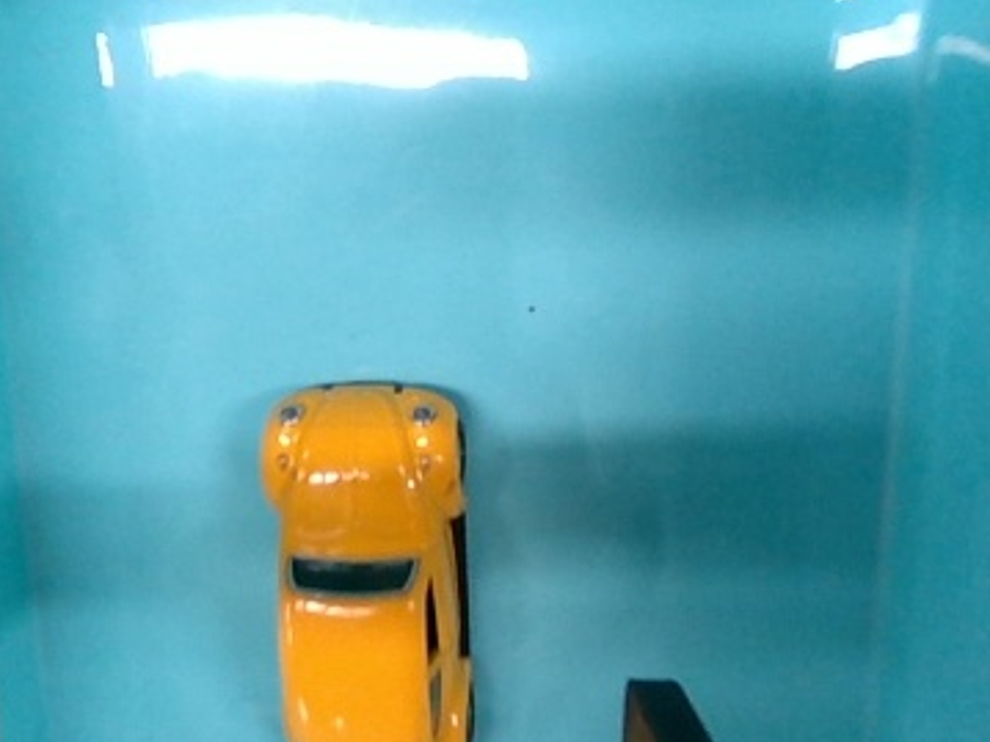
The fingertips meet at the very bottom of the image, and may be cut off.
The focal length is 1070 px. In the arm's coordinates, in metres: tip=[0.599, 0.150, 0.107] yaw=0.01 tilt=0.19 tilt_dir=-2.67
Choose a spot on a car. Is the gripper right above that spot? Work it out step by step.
Car: at (370, 622)
Going straight down, the gripper lands at: (391, 550)
Offset right in the image ≈ -0.004 m
Offset up in the image ≈ -0.014 m
Image right, in the arm's axes = (cos(yaw), sin(yaw)) = (cos(0.01), sin(0.01)) = (1.000, 0.010)
Image up, in the arm's axes = (-sin(yaw), cos(yaw)) = (-0.010, 1.000)
Move = offset right × image right + offset up × image up = -0.004 × (1.000, 0.010) + (-0.014) × (-0.010, 1.000) = (-0.004, -0.014) m
New position = tip + move = (0.599, 0.150) + (-0.004, -0.014) = (0.595, 0.136) m
Distance to move = √((-0.004)² + (-0.014)²) = 0.015 m
Lined up (within 0.02 m)? 0.015 < 0.02, so yes
